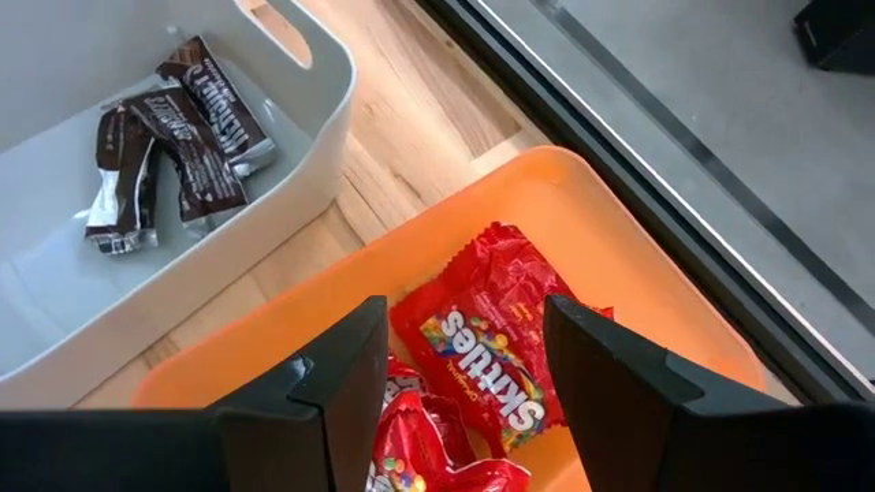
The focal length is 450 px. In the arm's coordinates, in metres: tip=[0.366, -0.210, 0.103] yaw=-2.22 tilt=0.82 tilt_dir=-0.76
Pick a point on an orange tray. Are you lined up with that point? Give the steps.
Orange tray: at (643, 246)
Spot straight below the gripper: (435, 378)
Offset right in the image ≈ 0.079 m
Offset up in the image ≈ 0.046 m
Image right, in the arm's axes = (cos(yaw), sin(yaw)) = (cos(-2.22), sin(-2.22)) = (-0.605, -0.797)
Image up, in the arm's axes = (-sin(yaw), cos(yaw)) = (0.797, -0.605)
Move = offset right · image right + offset up · image up = 0.079 · (-0.605, -0.797) + 0.046 · (0.797, -0.605) = (-0.011, -0.091) m
New position = tip + move = (0.366, -0.210) + (-0.011, -0.091) = (0.355, -0.301) m
Distance to move = √((-0.011)² + (-0.091)²) = 0.092 m
Lined up (within 0.02 m)? 0.092 ≥ 0.02, so no
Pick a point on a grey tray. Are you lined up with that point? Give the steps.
Grey tray: at (294, 96)
Spot straight below the gripper: (435, 378)
Offset right in the image ≈ -0.073 m
Offset up in the image ≈ 0.131 m
Image right, in the arm's axes = (cos(yaw), sin(yaw)) = (cos(-2.22), sin(-2.22)) = (-0.605, -0.797)
Image up, in the arm's axes = (-sin(yaw), cos(yaw)) = (0.797, -0.605)
Move = offset right · image right + offset up · image up = -0.073 · (-0.605, -0.797) + 0.131 · (0.797, -0.605) = (0.149, -0.021) m
New position = tip + move = (0.366, -0.210) + (0.149, -0.021) = (0.515, -0.231) m
Distance to move = √(0.149² + (-0.021)²) = 0.150 m
Lined up (within 0.02 m)? 0.150 ≥ 0.02, so no
